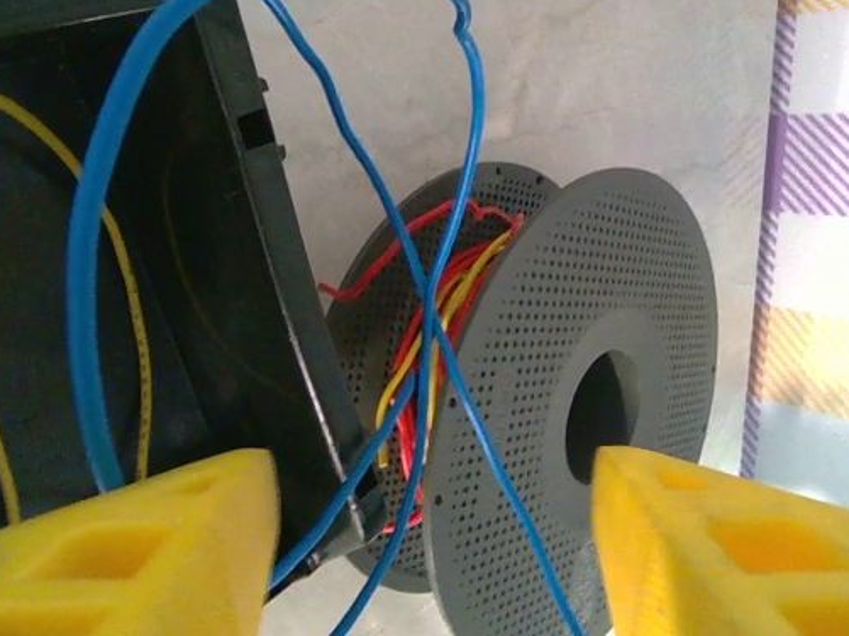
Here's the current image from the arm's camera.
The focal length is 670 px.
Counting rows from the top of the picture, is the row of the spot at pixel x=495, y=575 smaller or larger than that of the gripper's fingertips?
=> larger
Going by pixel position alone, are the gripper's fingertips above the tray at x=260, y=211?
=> no
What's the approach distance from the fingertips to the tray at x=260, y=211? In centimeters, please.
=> 5.5
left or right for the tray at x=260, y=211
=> left
